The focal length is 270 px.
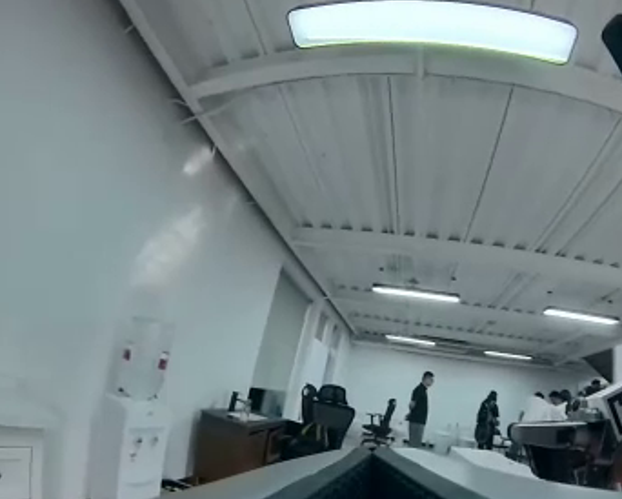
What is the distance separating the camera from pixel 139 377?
1343mm

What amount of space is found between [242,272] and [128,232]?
1.30 metres

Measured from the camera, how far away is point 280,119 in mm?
2150

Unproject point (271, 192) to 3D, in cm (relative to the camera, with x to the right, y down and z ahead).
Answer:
(-40.8, -59.8, 295.9)

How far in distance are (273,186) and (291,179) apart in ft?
0.86

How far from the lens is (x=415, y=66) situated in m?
1.29

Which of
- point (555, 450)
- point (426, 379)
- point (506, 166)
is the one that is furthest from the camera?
point (426, 379)

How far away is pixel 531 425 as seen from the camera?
0.23 meters

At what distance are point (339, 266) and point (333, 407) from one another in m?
2.11

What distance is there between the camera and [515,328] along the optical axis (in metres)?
3.71

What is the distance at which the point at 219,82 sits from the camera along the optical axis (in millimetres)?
1729

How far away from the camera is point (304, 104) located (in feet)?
6.49

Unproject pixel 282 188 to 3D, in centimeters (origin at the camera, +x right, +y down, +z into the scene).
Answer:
(-29.2, -62.6, 291.5)

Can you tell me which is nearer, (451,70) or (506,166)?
(451,70)

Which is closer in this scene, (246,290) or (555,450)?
(555,450)

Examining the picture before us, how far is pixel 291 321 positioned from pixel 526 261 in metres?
3.40

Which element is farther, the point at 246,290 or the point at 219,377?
the point at 246,290

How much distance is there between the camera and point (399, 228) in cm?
293.0

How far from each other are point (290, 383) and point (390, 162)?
3.71 metres

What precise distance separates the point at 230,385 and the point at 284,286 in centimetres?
169.6

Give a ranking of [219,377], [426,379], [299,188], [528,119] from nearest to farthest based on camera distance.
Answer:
[528,119] → [219,377] → [299,188] → [426,379]

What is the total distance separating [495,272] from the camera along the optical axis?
2963 millimetres

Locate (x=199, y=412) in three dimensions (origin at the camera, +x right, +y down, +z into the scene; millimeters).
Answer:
(-1077, 1405, 2189)
